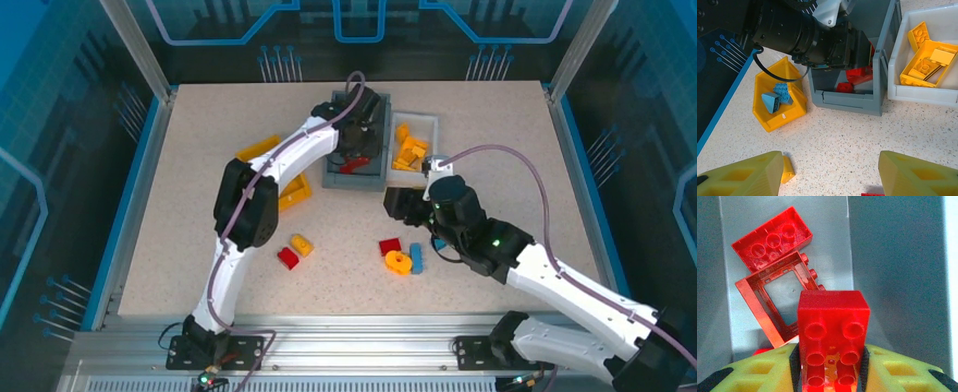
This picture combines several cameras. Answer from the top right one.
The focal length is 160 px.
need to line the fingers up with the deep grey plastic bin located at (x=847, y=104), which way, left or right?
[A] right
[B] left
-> A
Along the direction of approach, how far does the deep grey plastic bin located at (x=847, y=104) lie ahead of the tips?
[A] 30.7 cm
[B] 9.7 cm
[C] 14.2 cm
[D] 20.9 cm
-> D
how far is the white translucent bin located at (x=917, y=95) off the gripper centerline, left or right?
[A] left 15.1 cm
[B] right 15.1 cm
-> B
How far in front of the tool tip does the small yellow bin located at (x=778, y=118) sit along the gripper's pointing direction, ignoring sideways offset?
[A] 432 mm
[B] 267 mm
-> B
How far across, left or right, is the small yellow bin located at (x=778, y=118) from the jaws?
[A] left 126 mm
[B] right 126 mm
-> A
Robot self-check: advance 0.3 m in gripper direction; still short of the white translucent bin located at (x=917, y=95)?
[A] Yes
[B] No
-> B
